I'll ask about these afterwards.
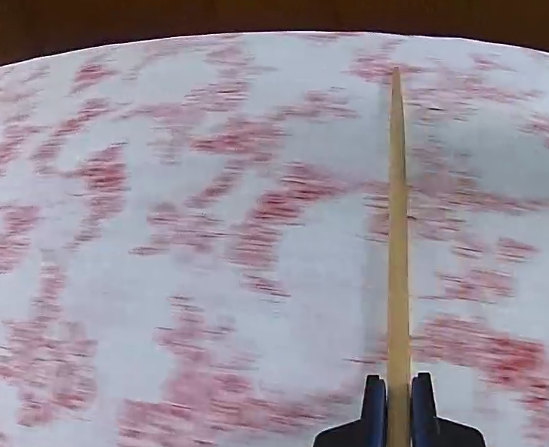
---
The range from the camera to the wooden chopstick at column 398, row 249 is 149 millimetres.
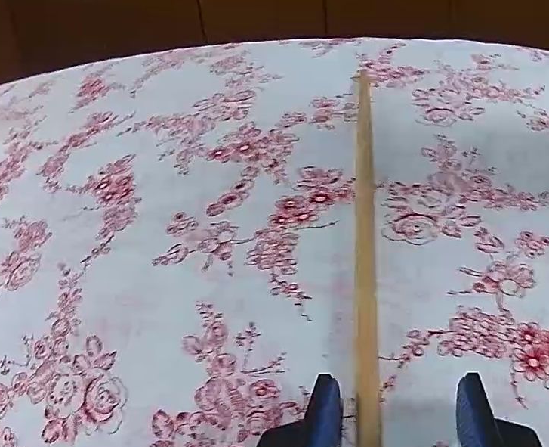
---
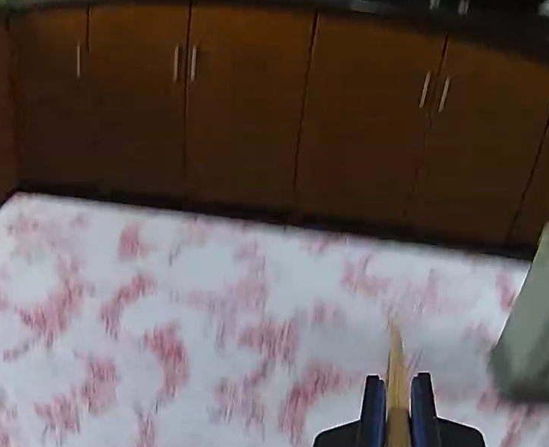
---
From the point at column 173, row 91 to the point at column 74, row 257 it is 1165 millimetres.
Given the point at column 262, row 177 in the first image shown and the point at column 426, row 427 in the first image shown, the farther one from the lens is the point at column 262, row 177 in the first image shown.
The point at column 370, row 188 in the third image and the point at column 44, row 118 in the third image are 1229 millimetres apart.
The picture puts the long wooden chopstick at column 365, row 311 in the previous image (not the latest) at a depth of 146 millimetres.
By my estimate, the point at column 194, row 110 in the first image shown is 242 millimetres from the camera.
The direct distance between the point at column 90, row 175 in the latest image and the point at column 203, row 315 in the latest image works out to 1505 millimetres.
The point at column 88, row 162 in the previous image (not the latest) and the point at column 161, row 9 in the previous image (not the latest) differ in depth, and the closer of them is the point at column 88, row 162 in the previous image (not the latest).
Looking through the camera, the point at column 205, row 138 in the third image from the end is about 223 millimetres away.
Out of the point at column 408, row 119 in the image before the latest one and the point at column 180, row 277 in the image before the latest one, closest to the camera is the point at column 180, row 277 in the image before the latest one.
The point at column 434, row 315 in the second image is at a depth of 140 millimetres.
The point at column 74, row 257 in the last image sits 376 millimetres from the camera.
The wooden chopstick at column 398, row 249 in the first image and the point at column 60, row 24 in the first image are 1712 millimetres apart.
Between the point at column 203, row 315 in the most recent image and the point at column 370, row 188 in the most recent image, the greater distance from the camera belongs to the point at column 370, row 188 in the most recent image.
